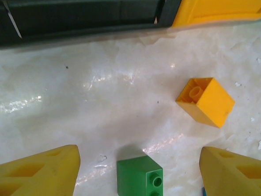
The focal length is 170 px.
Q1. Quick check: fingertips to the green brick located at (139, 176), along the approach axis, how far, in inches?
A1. 1.0 inches

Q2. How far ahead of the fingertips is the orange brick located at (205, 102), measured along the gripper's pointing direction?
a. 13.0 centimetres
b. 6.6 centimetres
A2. b

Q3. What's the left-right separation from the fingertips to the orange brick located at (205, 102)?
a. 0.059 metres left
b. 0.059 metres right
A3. b

